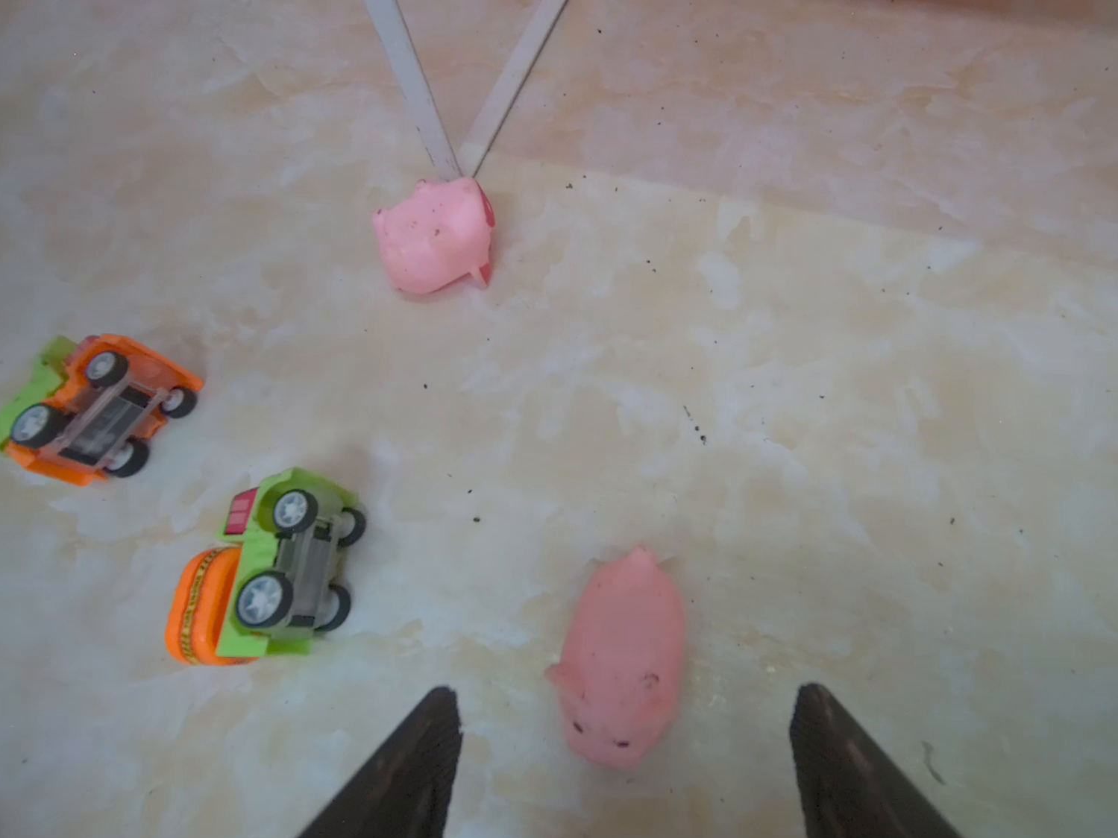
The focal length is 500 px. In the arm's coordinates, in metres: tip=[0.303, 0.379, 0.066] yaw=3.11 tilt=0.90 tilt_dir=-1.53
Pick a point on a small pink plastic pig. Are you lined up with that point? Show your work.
Small pink plastic pig: pixel (614, 675)
Spot straight below the gripper: (628, 702)
Error right in the picture ≈ -0.003 m
Error up in the picture ≈ 0.006 m
Picture right, in the arm's axes = (cos(yaw), sin(yaw)) = (cos(3.11), sin(3.11)) = (-1.000, 0.032)
Picture up, in the arm's axes = (-sin(yaw), cos(yaw)) = (-0.032, -1.000)
Move = error right × picture right + error up × picture up = -0.003 × (-1.000, 0.032) + 0.006 × (-0.032, -1.000) = (0.003, -0.006) m
New position = tip + move = (0.303, 0.379) + (0.003, -0.006) = (0.306, 0.373) m
Length of the move = √(0.003² + (-0.006)²) = 0.007 m
Lined up (within 0.02 m)? 0.007 < 0.02, so yes
